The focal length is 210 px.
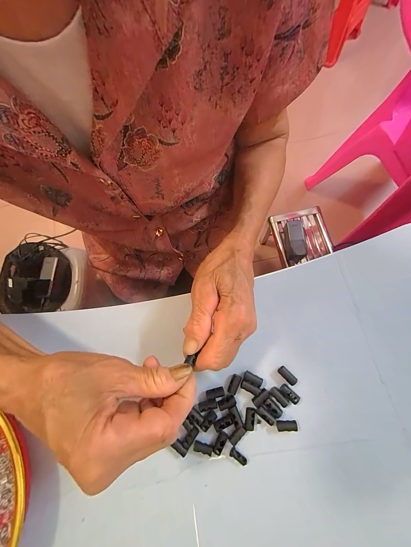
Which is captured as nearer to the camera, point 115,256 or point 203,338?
point 203,338

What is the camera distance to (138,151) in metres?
0.179

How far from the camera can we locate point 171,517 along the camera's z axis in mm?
194

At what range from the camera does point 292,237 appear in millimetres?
724

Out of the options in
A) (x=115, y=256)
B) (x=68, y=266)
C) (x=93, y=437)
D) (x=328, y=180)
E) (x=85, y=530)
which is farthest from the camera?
(x=328, y=180)

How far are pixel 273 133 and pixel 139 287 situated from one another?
324mm

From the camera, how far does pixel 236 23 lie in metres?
0.135

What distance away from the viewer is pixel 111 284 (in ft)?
1.324

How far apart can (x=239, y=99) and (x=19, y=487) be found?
379 millimetres

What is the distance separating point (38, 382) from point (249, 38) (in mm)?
259

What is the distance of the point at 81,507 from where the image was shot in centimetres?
20.0

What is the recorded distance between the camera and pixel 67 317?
9.79 inches

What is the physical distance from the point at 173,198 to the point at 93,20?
0.435 ft

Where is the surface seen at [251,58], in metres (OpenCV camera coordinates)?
(0.032, -0.150, 0.146)

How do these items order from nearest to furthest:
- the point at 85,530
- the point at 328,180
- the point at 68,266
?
the point at 85,530 < the point at 68,266 < the point at 328,180

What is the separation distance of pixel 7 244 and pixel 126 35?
792 millimetres

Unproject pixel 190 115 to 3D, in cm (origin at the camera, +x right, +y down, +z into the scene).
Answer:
(-1.2, -12.6, 16.7)

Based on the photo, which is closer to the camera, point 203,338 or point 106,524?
point 203,338

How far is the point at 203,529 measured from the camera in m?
0.191

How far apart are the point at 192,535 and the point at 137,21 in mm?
376

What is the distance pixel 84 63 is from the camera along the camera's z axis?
5.28 inches

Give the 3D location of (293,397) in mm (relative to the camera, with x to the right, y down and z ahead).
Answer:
(84, 120, 201)

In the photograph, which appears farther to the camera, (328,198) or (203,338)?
(328,198)
